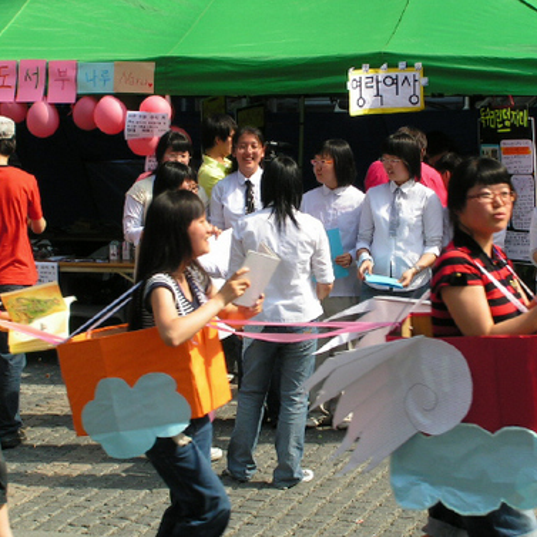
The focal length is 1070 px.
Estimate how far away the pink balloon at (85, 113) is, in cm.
837.5
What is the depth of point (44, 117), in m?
8.375
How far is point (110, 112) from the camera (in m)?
8.242
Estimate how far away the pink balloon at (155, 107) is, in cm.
807.8
